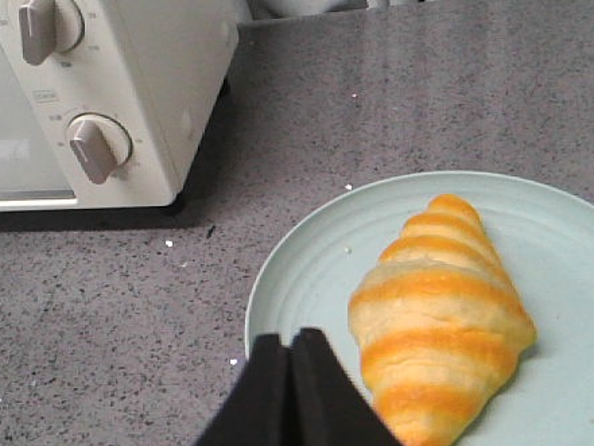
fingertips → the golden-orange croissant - 18 cm.
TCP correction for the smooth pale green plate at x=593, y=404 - 13 cm right / 11 cm down.
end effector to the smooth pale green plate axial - 14 cm.
